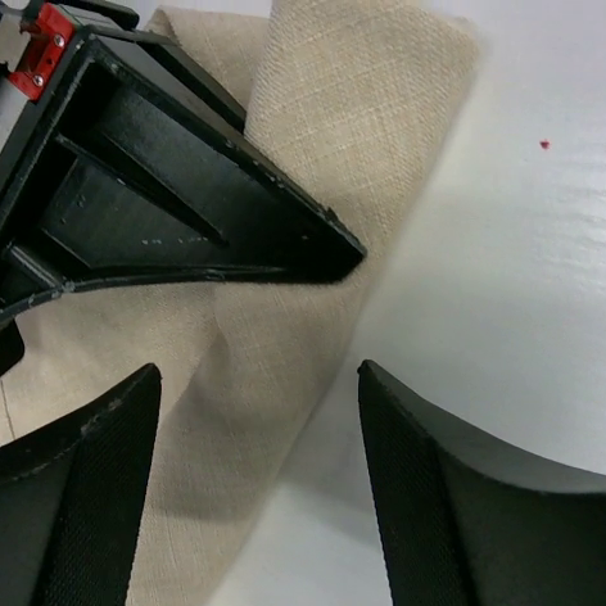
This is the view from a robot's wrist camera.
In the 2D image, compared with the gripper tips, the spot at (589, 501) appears lower.
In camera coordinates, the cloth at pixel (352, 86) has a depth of 135 mm.
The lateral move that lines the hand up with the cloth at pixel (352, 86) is 26 mm right.
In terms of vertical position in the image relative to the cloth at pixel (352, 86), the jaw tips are further down.
